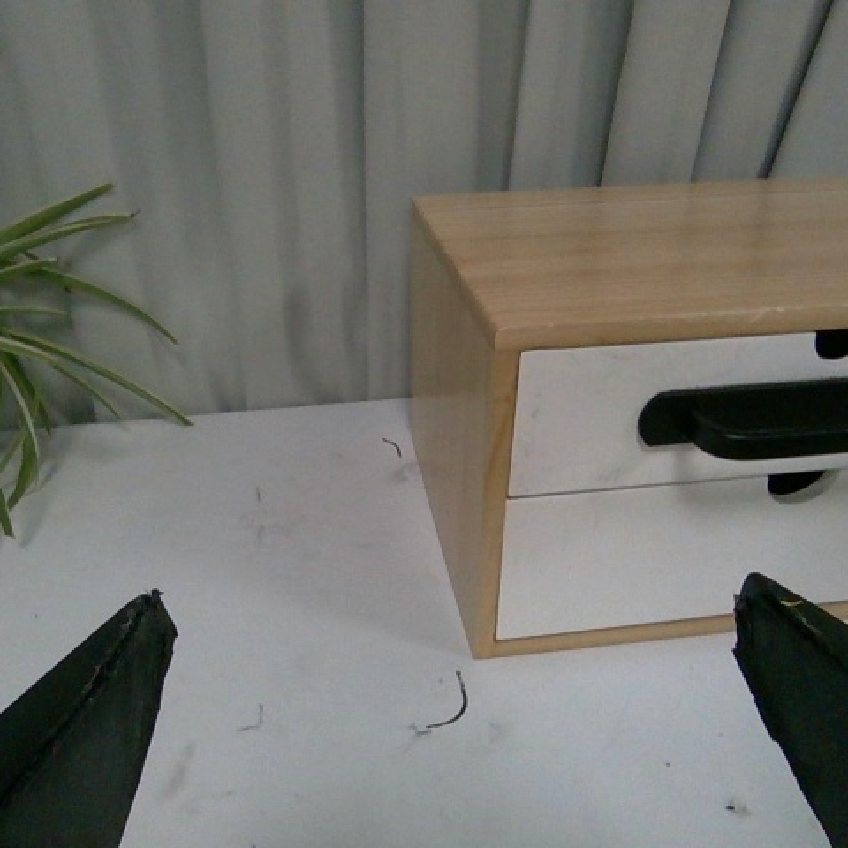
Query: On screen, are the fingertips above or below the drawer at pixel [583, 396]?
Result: below
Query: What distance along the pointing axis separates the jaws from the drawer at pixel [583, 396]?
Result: around 0.208 m
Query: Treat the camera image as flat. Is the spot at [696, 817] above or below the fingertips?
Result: below
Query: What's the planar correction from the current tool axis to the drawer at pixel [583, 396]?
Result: right by 0.089 m / down by 0.076 m
